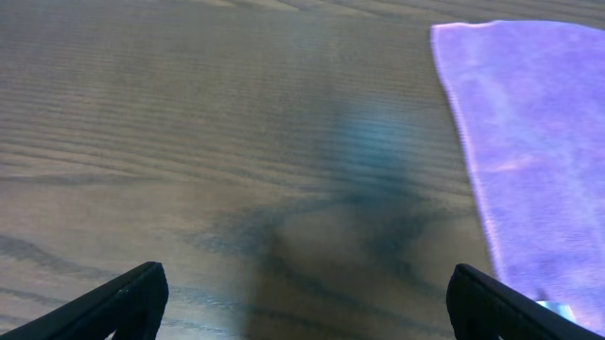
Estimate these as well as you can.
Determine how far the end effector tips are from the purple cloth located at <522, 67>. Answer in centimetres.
28.2 cm
